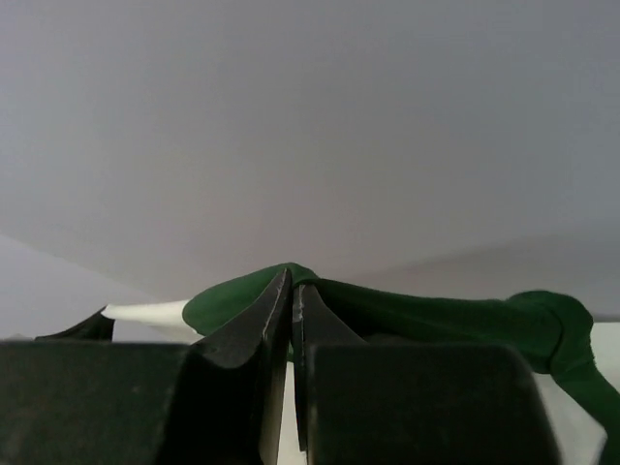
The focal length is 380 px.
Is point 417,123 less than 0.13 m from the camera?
No
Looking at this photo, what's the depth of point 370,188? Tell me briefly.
0.317 m, roughly.
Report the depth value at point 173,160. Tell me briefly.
0.372 m or so.
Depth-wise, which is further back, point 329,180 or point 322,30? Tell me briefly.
It's point 329,180.
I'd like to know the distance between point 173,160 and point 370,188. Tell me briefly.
Just about 0.196 m.
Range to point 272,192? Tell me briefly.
Estimated at 0.371 m.
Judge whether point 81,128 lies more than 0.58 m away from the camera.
No
